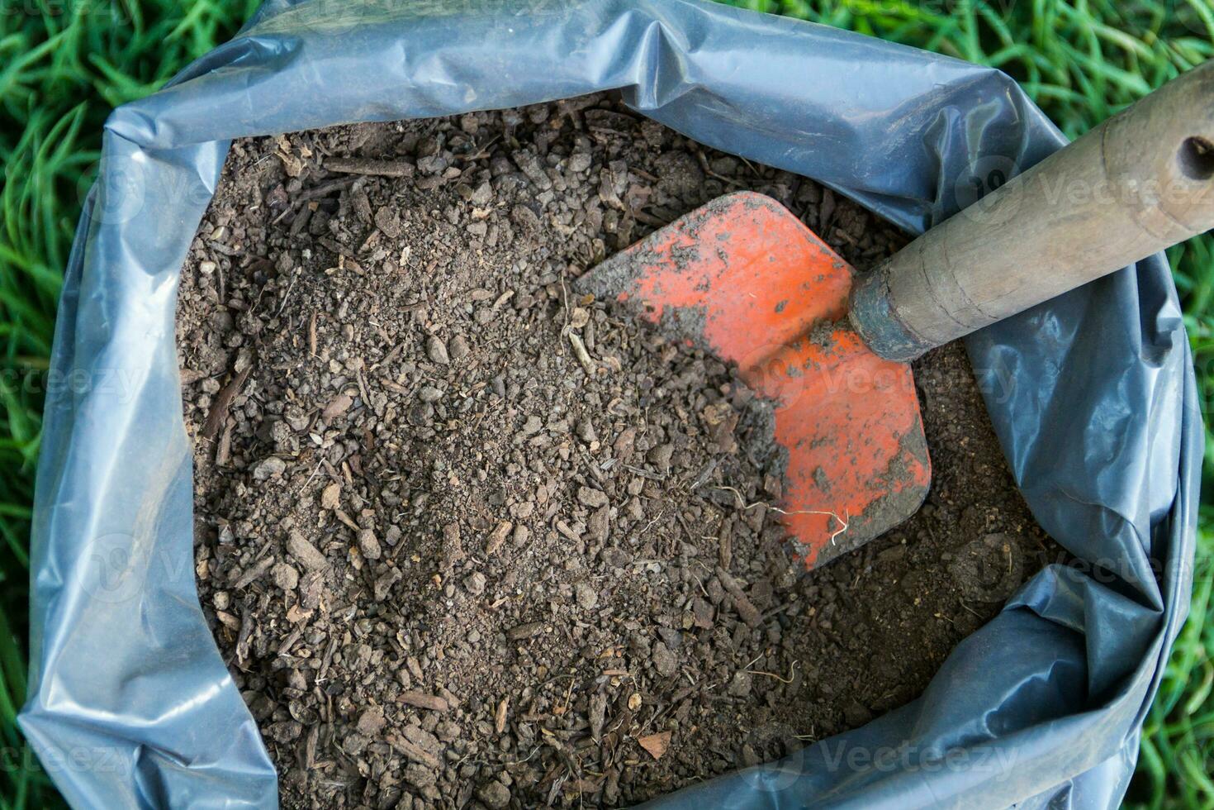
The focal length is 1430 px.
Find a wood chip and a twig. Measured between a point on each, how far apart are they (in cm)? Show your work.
Wood chip: pixel (371, 167), depth ≈ 39.6 cm
Twig: pixel (789, 512), depth ≈ 41.4 cm
Offset in the image plane ≈ 15.4 cm
Depth offset = 41.4 - 39.6 = 1.8 cm
Straight-line distance = sqrt(offset in the image plane^2 + depth offset^2) = sqrt(15.4^2 + 1.8^2) = 15.5 cm
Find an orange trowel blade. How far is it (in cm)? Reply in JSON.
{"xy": [785, 359], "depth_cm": 41.6}
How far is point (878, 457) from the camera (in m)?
0.41
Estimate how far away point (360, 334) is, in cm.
39.2
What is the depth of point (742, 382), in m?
0.42
